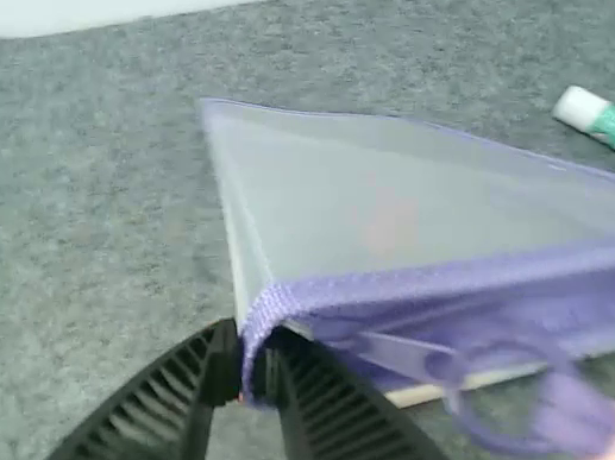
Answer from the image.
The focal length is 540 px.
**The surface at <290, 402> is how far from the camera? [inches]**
Looks like 3.9 in.

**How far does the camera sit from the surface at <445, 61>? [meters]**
I'd estimate 0.266 m.

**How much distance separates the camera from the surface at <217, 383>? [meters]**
It's 0.115 m away.

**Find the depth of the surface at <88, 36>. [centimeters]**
Maybe 24.4 cm.

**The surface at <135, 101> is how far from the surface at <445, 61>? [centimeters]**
Around 14.8 cm, point to point.

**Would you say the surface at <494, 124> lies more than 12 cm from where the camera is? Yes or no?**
yes

